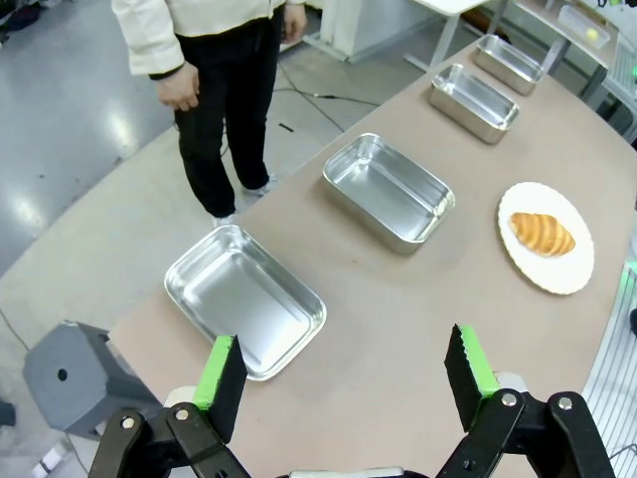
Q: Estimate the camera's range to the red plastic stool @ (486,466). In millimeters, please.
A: I don't see any red plastic stool in this image.
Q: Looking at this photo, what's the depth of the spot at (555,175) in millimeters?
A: 666 mm
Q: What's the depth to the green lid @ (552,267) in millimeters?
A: I don't see the green lid anywhere in the frame.
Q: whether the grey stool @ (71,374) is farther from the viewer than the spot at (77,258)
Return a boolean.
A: false
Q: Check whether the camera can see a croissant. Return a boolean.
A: true
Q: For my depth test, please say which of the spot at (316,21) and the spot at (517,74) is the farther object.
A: the spot at (316,21)
